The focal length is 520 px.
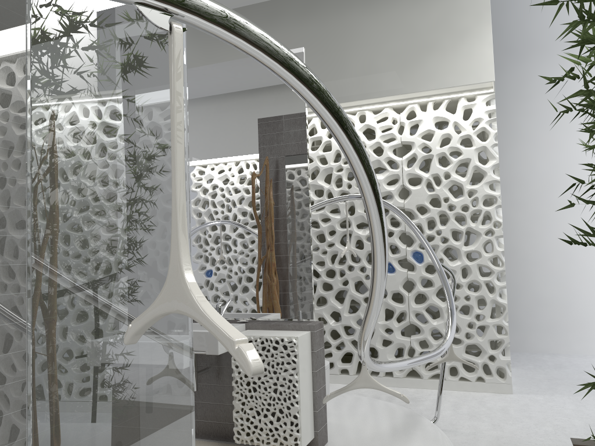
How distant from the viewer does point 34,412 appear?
4.57 feet

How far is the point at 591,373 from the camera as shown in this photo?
596cm

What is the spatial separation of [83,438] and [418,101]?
4961mm

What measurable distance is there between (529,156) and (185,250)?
7441 mm

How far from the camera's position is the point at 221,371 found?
12.3 ft

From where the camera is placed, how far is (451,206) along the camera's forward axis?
6607 mm

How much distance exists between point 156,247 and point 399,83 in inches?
161

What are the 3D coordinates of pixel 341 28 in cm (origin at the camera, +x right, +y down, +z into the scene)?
(49, -213, 563)

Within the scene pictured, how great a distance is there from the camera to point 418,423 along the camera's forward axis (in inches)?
157

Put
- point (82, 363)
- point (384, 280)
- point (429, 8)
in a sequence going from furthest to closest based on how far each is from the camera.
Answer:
1. point (429, 8)
2. point (384, 280)
3. point (82, 363)

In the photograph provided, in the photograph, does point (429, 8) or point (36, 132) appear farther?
point (429, 8)

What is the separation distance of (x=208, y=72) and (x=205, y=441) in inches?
109

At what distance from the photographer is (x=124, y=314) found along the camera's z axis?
175cm

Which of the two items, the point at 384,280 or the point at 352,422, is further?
the point at 352,422

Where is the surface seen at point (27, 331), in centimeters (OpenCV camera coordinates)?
(-74, 30, 141)

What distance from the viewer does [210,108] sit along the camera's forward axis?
159 inches

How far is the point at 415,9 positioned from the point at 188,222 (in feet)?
13.9

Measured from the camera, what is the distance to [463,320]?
5.41 m

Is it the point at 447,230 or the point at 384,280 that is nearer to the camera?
the point at 384,280

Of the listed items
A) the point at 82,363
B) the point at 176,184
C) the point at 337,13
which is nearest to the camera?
the point at 176,184

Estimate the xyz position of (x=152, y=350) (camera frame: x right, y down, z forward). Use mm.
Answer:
(-528, 465, 1878)

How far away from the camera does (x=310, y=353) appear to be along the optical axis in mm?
3496

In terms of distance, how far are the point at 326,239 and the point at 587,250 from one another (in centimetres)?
376
